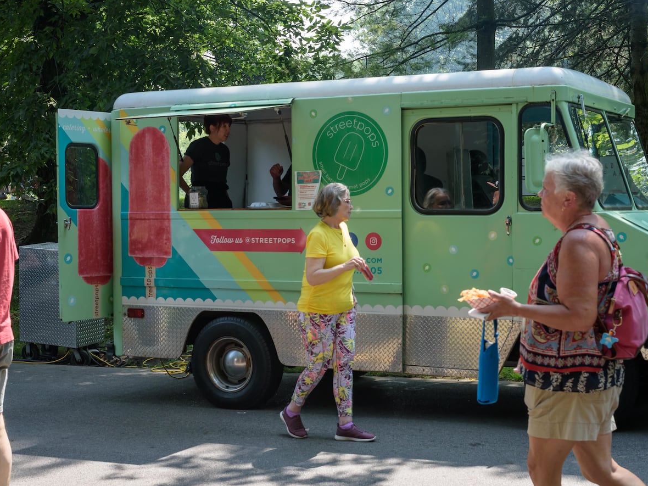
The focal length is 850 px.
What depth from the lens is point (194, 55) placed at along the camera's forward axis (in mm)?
12934

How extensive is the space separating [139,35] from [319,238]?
803 cm

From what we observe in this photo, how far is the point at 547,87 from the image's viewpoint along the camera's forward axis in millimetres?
6307

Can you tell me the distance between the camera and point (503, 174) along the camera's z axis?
645 cm

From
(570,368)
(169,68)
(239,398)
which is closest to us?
(570,368)

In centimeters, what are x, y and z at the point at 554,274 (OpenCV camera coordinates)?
(93, 13, 340)

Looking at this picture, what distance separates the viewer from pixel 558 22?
1274 cm

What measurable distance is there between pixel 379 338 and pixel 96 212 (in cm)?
290

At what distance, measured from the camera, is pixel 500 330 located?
6478mm

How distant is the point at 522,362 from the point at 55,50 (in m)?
11.2

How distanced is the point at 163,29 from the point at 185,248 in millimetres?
6289

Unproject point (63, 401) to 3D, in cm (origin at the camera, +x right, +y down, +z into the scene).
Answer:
(-247, 151, 811)

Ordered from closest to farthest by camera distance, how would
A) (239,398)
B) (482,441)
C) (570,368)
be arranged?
(570,368), (482,441), (239,398)

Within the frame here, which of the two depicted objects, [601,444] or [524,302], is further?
[524,302]

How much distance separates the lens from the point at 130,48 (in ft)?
41.6

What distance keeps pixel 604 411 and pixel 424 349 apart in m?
3.43

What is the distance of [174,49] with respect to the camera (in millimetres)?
12721

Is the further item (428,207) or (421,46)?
(421,46)

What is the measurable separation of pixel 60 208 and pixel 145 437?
7.43 feet

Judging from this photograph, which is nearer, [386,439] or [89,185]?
[386,439]

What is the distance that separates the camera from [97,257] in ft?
25.8

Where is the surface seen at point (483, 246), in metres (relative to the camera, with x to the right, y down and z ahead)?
(1.24, 0.03, 6.54)

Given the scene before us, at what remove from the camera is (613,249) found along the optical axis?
133 inches
